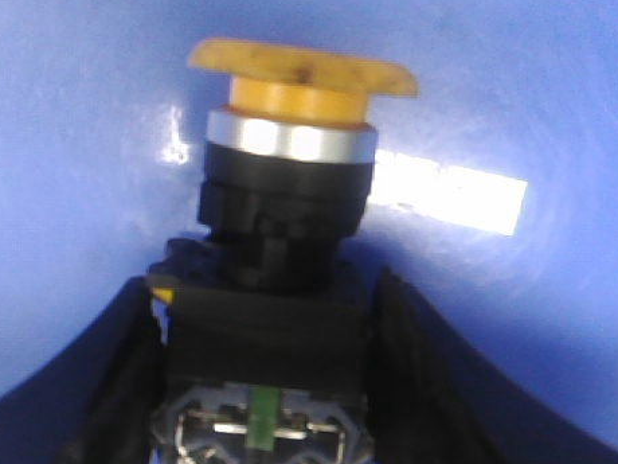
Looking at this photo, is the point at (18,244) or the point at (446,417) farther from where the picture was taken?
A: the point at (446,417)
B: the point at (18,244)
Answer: B: the point at (18,244)
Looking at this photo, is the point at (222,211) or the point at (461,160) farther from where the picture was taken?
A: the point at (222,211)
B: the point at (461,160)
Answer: B: the point at (461,160)
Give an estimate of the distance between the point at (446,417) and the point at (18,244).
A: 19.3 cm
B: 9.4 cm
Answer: B: 9.4 cm
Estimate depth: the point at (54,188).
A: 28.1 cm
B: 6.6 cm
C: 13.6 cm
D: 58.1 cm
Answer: C: 13.6 cm
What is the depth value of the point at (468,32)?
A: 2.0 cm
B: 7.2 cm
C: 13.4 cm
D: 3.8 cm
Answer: C: 13.4 cm
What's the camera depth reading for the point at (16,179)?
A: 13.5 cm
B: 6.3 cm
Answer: A: 13.5 cm
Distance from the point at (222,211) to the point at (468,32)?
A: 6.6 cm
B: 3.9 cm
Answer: A: 6.6 cm
